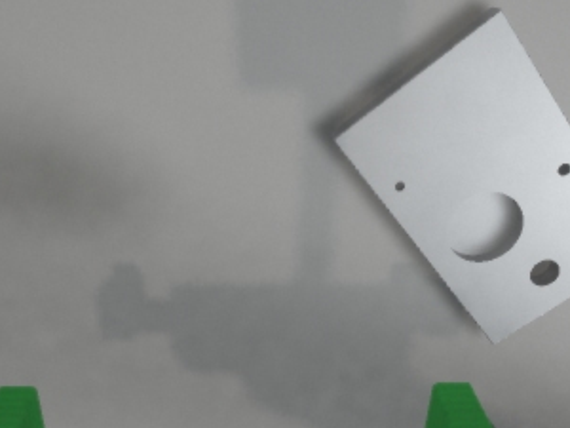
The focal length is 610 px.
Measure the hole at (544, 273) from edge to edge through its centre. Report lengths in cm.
1.3 cm
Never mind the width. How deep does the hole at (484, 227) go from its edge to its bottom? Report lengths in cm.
0.7 cm
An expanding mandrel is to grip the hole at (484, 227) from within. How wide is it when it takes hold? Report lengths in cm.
3.2 cm
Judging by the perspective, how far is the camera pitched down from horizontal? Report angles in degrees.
68°
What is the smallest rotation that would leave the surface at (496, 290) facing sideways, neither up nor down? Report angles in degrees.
90°
